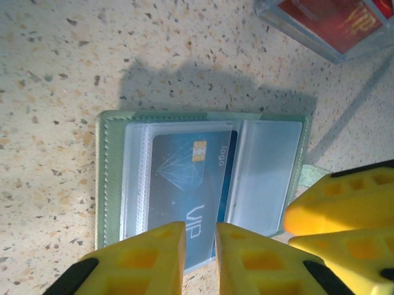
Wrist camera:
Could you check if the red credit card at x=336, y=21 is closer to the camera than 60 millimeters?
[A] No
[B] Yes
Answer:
A
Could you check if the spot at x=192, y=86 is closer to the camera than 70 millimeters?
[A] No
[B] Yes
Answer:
A
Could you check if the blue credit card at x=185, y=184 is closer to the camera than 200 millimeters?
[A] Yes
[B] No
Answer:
A
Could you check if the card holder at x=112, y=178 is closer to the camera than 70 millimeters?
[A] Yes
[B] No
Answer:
B
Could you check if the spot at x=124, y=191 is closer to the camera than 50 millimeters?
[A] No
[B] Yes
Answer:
A
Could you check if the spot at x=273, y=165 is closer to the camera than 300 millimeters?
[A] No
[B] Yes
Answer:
B
